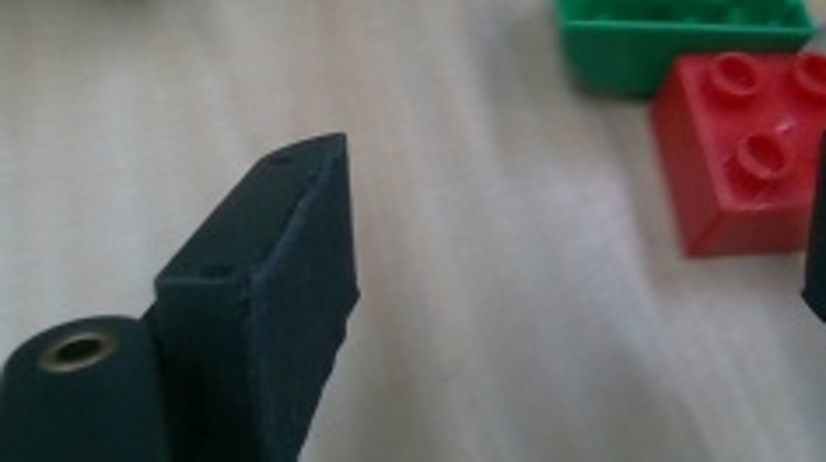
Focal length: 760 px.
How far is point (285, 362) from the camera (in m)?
0.07
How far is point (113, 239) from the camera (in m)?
0.12
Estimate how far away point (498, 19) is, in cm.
15.7
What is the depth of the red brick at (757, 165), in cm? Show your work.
Real size ≈ 3.5 cm
Opposite edges: (757, 54), (757, 253)
Apparent size = 253 - 54 = 199 px
Depth = focal length × real size / apparent size = 760 × 3.5 / 199 = 13.4 cm
